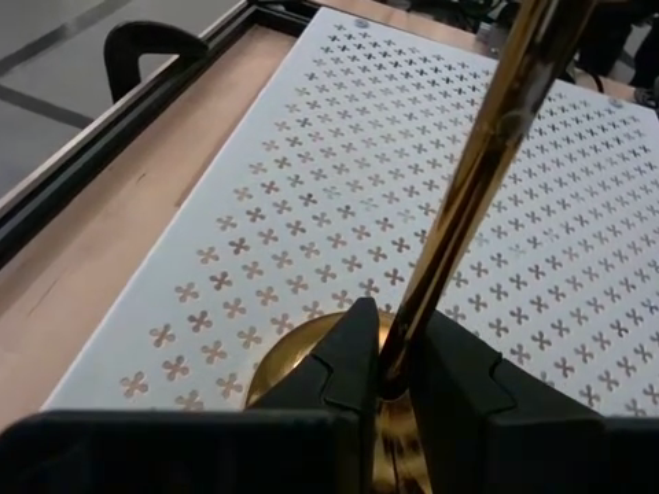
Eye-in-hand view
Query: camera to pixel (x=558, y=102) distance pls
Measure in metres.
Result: Depth: 0.243 metres.
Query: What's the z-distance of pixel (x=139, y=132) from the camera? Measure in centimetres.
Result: 40.8 centimetres, roughly.
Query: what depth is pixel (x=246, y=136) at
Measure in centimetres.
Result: Estimated at 18.1 centimetres.
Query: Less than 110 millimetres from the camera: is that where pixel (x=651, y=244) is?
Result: no
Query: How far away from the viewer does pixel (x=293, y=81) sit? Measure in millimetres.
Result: I'd say 210 millimetres.
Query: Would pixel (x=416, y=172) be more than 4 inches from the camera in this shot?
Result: yes
